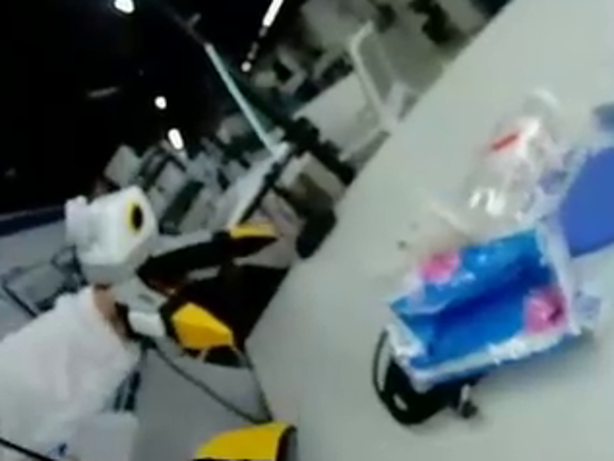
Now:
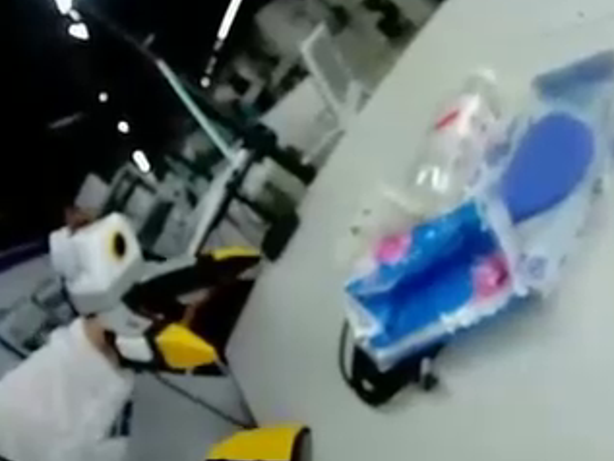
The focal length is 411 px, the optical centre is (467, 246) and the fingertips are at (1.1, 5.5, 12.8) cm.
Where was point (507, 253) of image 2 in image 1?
[564, 291]
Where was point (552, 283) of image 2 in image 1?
[606, 323]
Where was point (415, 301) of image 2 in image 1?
[461, 325]
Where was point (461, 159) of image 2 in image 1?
[517, 183]
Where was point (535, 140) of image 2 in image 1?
[594, 172]
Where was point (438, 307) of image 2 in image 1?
[486, 335]
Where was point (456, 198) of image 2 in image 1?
[508, 223]
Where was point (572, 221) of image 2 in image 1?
out of view
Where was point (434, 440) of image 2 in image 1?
out of view
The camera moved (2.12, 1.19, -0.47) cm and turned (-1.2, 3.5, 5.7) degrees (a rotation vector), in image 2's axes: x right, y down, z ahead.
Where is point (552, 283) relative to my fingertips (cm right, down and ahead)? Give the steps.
Match in image 1: (606, 323)
Lens distortion: too large to triangulate
Estimated depth ≈ 24.6 cm
Right of the camera = (x − centre x) × depth / focal length = (552 − 467) × 24.6 / 411 = 5.1 cm
Down from the camera = (y − centre y) × depth / focal length = (283 − 246) × 24.6 / 411 = 2.2 cm
Offset = (right, down, depth) − fingertips = (5.1, 2.2, 24.6) − (1.1, 5.5, 12.8) = (4.0, -3.3, 11.8) cm
If I closed now, would that point be between the fingertips? no
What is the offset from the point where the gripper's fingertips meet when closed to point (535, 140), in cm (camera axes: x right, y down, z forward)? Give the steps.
Match in image 1: (594, 172)
Lens distortion: too large to triangulate
Estimated depth ≈ 32.5 cm
Right of the camera ≈ 5.5 cm
Down from the camera ≈ -8.7 cm
Offset = (right, down, depth) − fingertips = (5.5, -8.7, 32.5) − (1.1, 5.5, 12.8) = (4.4, -14.2, 19.7) cm
If I closed now, would that point be between the fingertips? no
